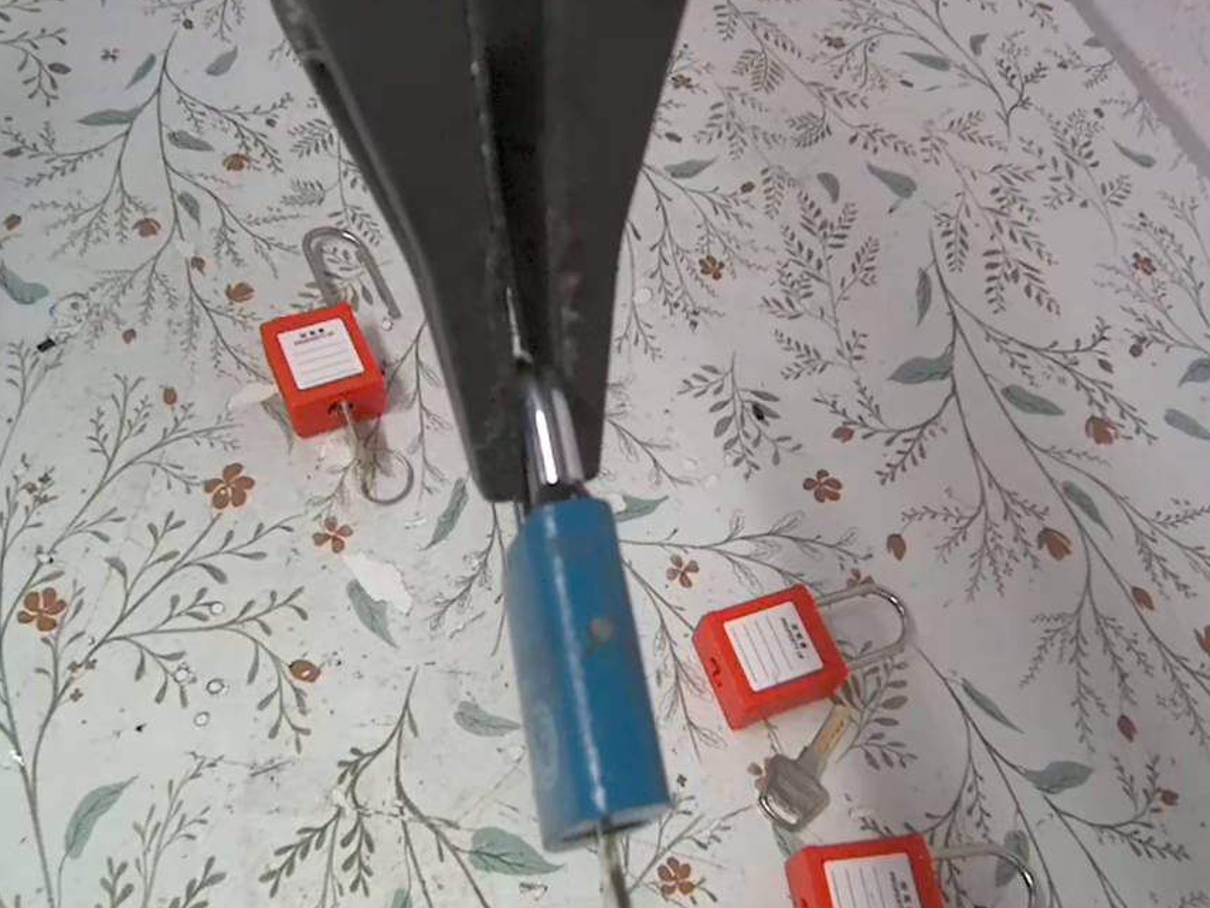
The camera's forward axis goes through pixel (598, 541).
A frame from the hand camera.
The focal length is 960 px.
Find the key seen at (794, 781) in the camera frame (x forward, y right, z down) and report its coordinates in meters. 0.348, 0.071, 0.085
